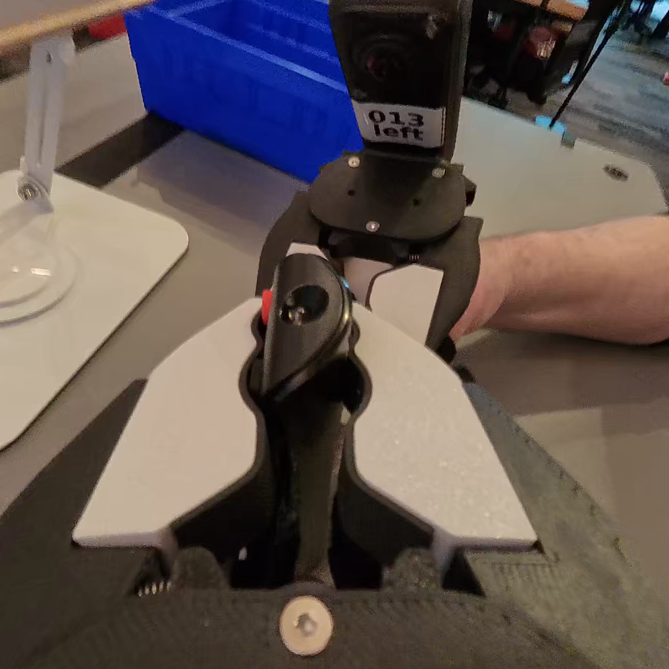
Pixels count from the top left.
[request] Guess how far the point at (x=586, y=477) is from the lens. Use a full sentence.
[reply] The z-distance from the camera to the point at (x=586, y=477) is 29.2 cm.
[request] how far is it the point at (x=80, y=282) to the point at (x=586, y=477)
Use a full sentence.
[reply] Between the point at (x=80, y=282) and the point at (x=586, y=477), the distance is 36.9 cm.
[request] How far away does the point at (x=292, y=75) sit from the point where this was shot? Use a full sentence.
[reply] The camera depth at the point at (x=292, y=75) is 35.2 cm.
[request] What distance separates the point at (x=531, y=488) from the camera? Use a full sentence.
[reply] From where the picture was taken, the point at (x=531, y=488) is about 7.1 cm away.
[request] Which has more distance from the camera: the point at (x=259, y=26) or the point at (x=80, y=282)? Use a full sentence.
[reply] Between the point at (x=80, y=282) and the point at (x=259, y=26), the greater distance from the camera belongs to the point at (x=259, y=26).
